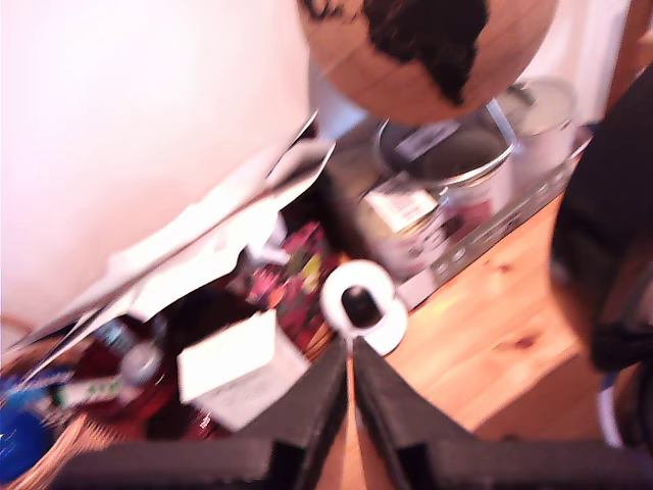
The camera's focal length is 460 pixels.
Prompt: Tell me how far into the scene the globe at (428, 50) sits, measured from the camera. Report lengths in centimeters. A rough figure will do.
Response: About 40 cm.

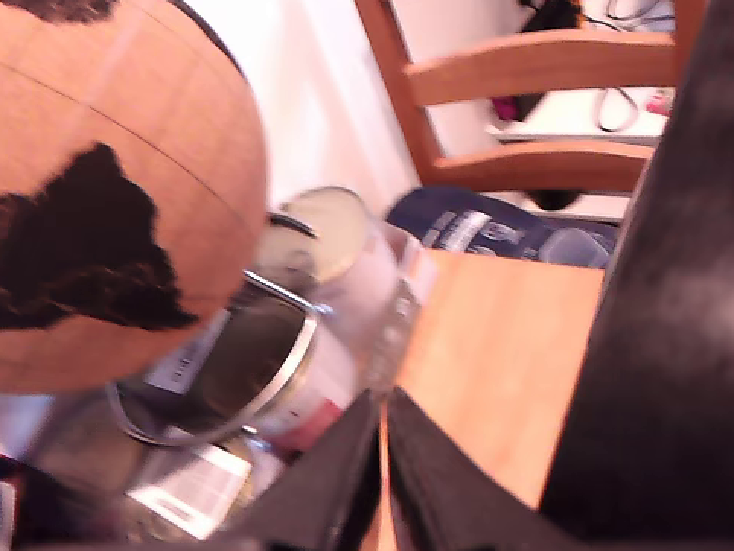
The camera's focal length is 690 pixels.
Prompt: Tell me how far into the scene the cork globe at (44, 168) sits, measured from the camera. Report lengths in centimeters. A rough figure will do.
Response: About 30 cm.

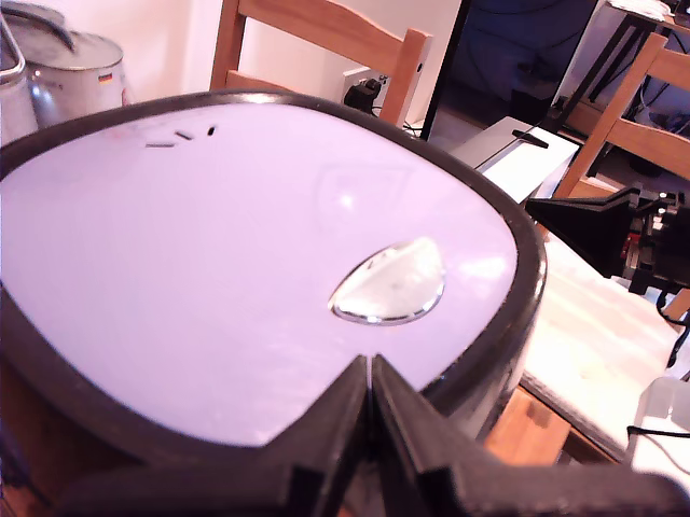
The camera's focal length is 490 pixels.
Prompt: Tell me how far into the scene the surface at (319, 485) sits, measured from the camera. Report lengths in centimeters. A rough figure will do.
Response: About 7 cm.

